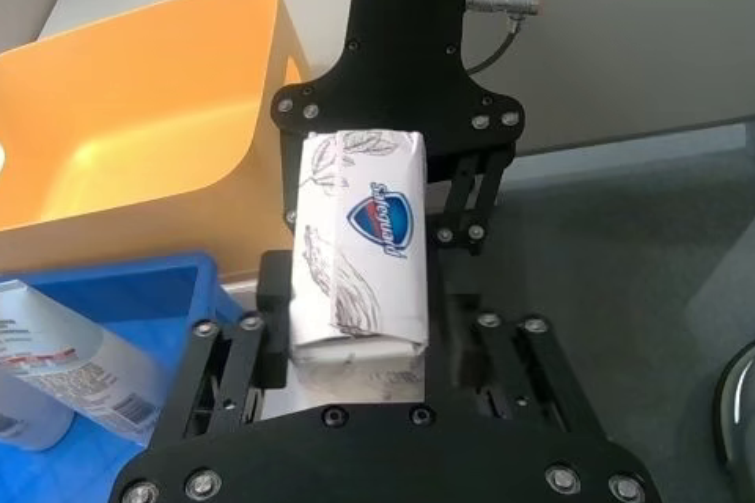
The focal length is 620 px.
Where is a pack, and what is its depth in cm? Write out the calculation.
Location: (362, 241)
Opposite edges: (358, 131), (358, 389)
Span in the image = 389 - 131 = 258 px
Real span ≈ 6.6 cm
Depth = focal length · real span / span in the image = 620 · 6.6 / 258 = 15.9 cm
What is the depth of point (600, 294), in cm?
126.2
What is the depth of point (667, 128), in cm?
125.7
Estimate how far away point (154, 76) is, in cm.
60.3
